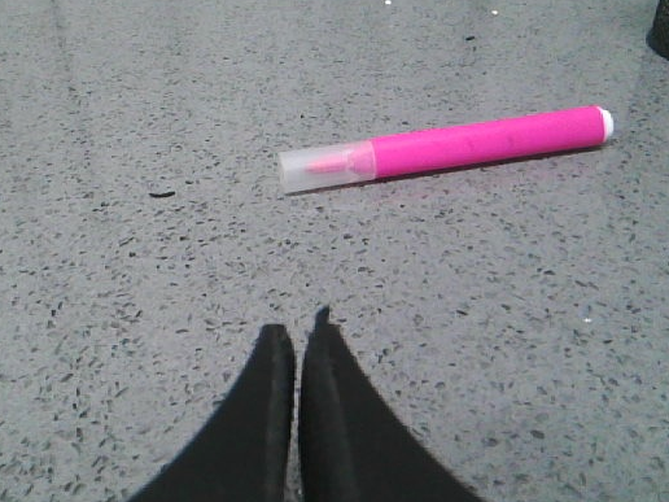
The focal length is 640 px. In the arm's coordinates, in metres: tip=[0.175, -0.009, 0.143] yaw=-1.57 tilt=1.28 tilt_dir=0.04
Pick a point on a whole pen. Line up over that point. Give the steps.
Whole pen: pixel (453, 147)
Going straight down, the gripper lands at: (313, 491)
Gap right in the picture ≈ 0.054 m
Gap up in the picture ≈ 0.125 m
Picture right, in the arm's axes = (cos(yaw), sin(yaw)) = (cos(-1.57), sin(-1.57)) = (0.001, -1.000)
Picture up, in the arm's axes = (-sin(yaw), cos(yaw)) = (1.000, 0.001)
Move = gap right × picture right + gap up × picture up = 0.054 × (0.001, -1.000) + 0.125 × (1.000, 0.001) = (0.125, -0.054) m
Goal = tip + move = (0.175, -0.009) + (0.125, -0.054) = (0.300, -0.063) m
Length of the move = √(0.125² + (-0.054)²) = 0.136 m
Lined up before the move (within 0.02 m)? 0.136 ≥ 0.02, so no
